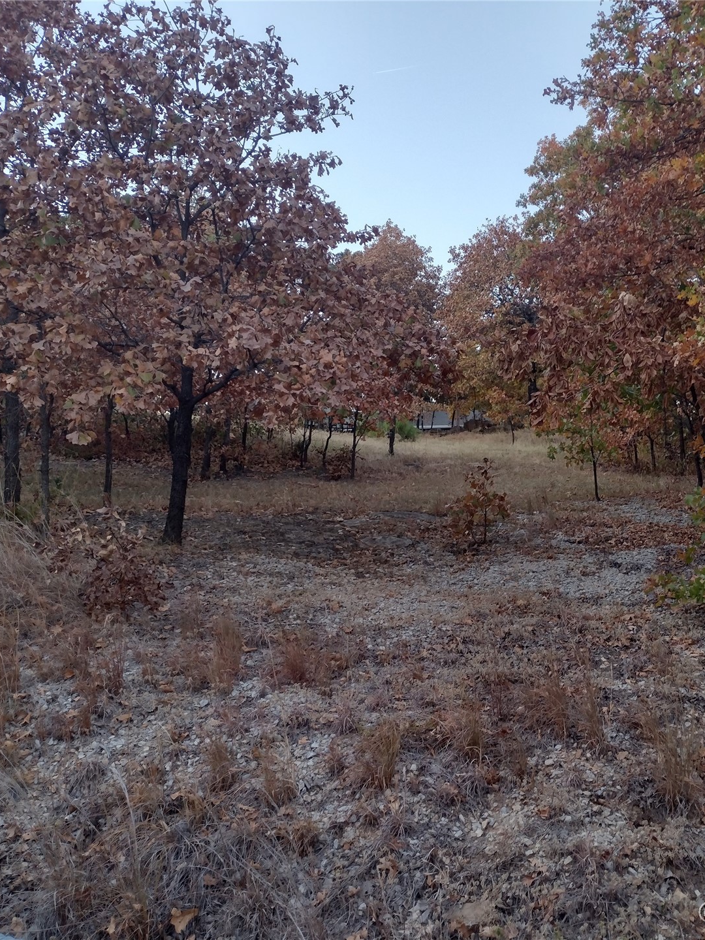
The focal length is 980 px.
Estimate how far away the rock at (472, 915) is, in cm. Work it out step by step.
Edge pixels: (450, 928), (493, 902)
Real size ~ 17.7 cm
Apparent size = sqrt((493 - 450)**2 + (928 - 902)**2) = 50 px
Distance = focal length * real size / apparent size = 980 * 17.7 / 50 = 346.9 cm
